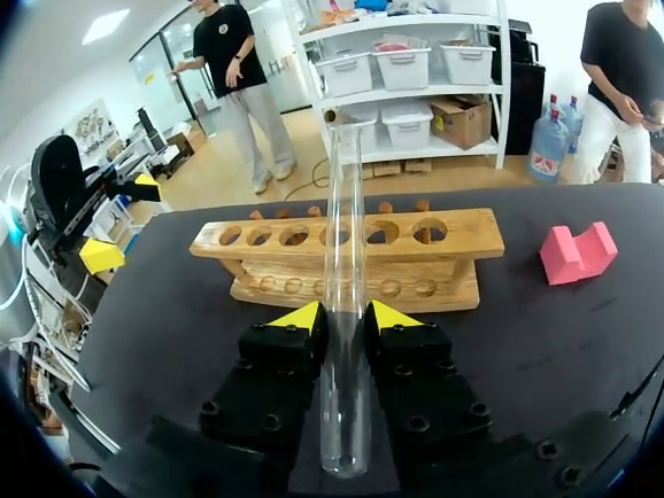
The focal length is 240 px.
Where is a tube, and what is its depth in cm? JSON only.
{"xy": [346, 372], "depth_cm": 8.9}
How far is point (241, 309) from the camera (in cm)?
22.2
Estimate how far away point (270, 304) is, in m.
0.221
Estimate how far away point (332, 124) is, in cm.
137.2
